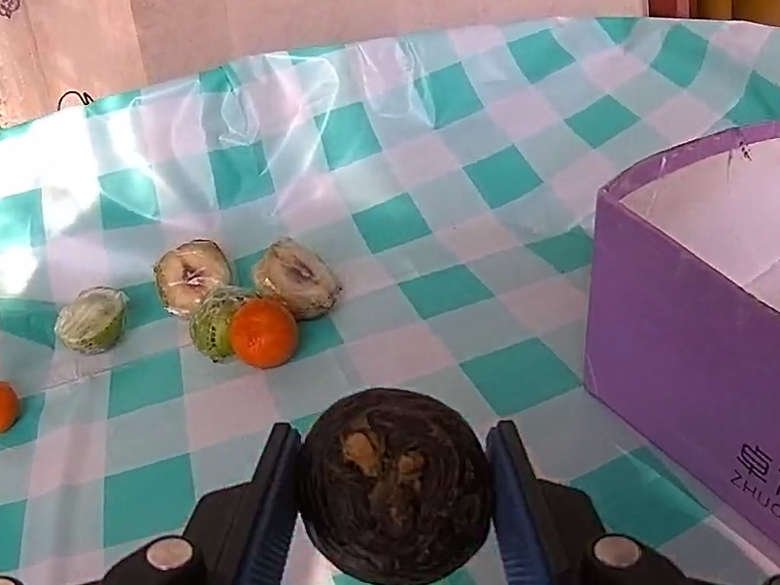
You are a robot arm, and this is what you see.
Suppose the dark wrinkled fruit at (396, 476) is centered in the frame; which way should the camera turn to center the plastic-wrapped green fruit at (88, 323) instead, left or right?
left
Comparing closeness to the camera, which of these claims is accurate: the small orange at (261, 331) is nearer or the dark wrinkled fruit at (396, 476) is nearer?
the dark wrinkled fruit is nearer
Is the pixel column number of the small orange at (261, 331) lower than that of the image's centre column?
yes
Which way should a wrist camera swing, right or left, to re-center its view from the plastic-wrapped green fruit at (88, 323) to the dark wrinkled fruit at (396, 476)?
right
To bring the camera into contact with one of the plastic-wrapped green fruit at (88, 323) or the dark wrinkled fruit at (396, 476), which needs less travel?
the dark wrinkled fruit
